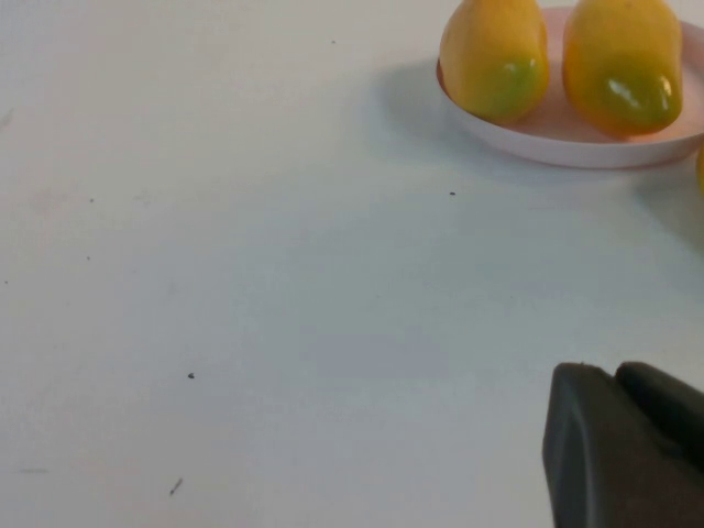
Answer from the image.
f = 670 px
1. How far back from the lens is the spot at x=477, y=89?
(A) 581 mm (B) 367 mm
B
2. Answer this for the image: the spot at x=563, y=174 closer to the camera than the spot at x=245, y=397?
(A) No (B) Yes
A
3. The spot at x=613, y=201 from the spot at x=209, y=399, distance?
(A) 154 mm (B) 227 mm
B
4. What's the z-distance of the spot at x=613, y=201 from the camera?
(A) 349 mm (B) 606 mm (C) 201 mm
A
